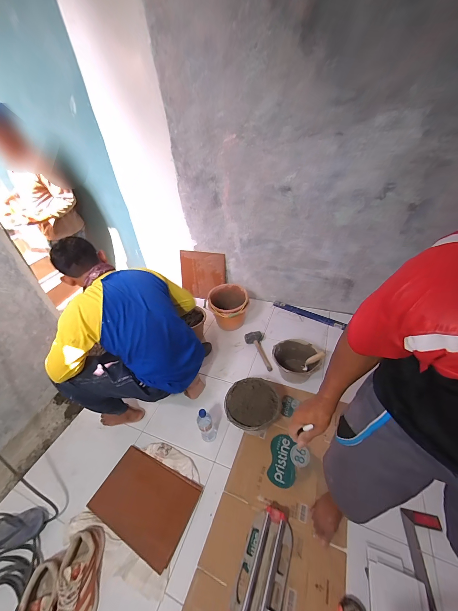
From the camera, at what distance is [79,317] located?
86.2cm

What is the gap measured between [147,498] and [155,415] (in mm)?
360

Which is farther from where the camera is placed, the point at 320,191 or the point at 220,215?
the point at 220,215

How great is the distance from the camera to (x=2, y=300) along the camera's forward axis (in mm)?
1134

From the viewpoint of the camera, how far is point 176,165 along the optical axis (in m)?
1.581

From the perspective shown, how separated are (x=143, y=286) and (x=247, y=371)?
78.0 cm

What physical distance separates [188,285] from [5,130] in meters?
1.593

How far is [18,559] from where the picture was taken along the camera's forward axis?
0.865 metres

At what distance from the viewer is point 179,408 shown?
1.266 m

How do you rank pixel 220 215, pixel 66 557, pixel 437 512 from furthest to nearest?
pixel 220 215
pixel 437 512
pixel 66 557

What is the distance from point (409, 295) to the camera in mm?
227

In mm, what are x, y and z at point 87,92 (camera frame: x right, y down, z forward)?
(-886, -1339, 1507)

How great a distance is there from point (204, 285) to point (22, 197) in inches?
57.39

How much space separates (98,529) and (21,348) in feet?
3.005

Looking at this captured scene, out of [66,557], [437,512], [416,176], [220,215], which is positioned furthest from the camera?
[220,215]

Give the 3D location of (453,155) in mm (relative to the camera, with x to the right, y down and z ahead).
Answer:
(1068, -716, 1142)

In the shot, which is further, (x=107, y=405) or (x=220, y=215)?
(x=220, y=215)

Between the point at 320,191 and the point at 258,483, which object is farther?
the point at 320,191

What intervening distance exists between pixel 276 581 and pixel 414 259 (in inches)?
42.12

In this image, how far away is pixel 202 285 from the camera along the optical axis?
1.990 m

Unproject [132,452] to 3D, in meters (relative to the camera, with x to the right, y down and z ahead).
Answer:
(-0.431, 0.660, 1.076)

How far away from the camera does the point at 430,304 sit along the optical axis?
206 mm

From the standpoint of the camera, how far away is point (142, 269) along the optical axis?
105.5 cm
